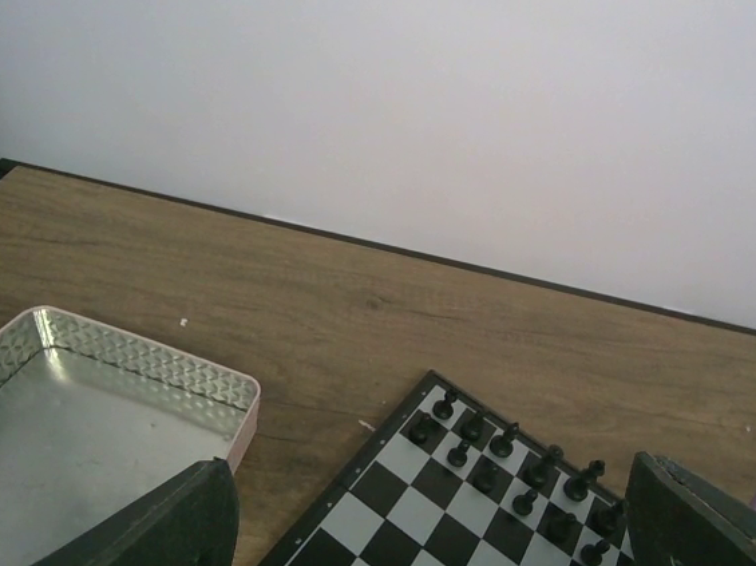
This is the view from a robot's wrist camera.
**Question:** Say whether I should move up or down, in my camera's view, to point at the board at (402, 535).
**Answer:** Down.

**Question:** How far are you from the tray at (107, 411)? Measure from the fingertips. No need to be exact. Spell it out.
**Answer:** Thirty-six centimetres.

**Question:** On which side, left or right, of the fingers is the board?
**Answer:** Left.

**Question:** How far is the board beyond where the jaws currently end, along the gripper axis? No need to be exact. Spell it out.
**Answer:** Eighteen centimetres.

